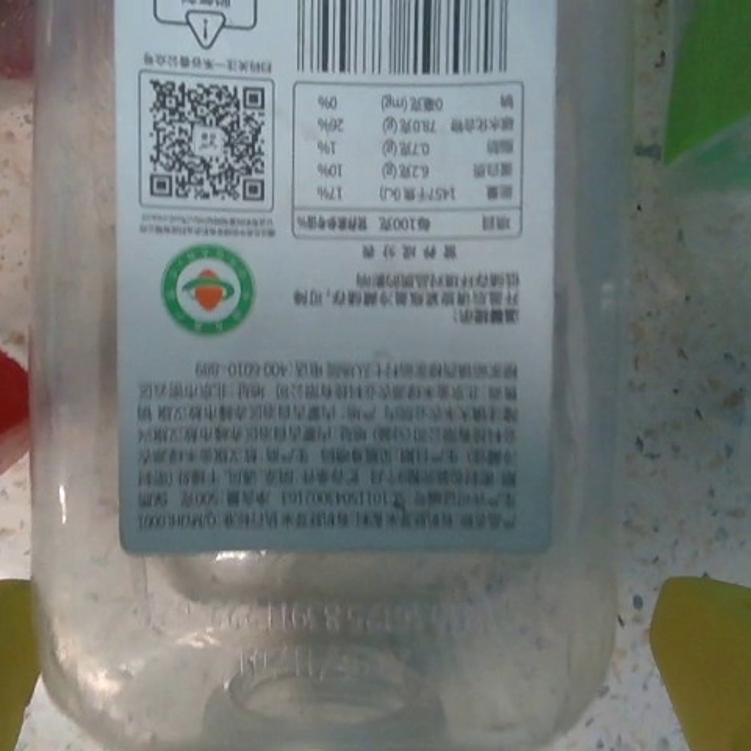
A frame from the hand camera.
How far in front of the tool tip does the bottle at 326,277 sit along the gripper's pointing direction, ignoring sideways offset?
1.4 centimetres.
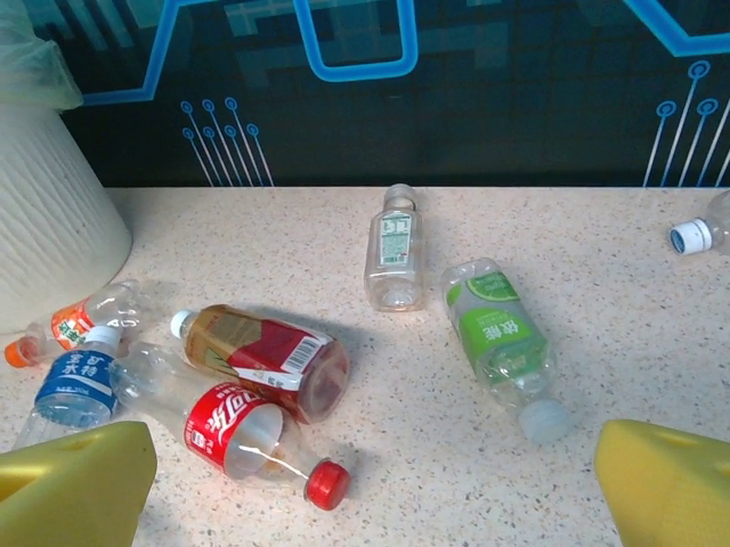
How far in front of the tool tip does the bottle at 240,432 sit along the gripper's pointing direction, ignoring sideways offset?
17.1 centimetres.
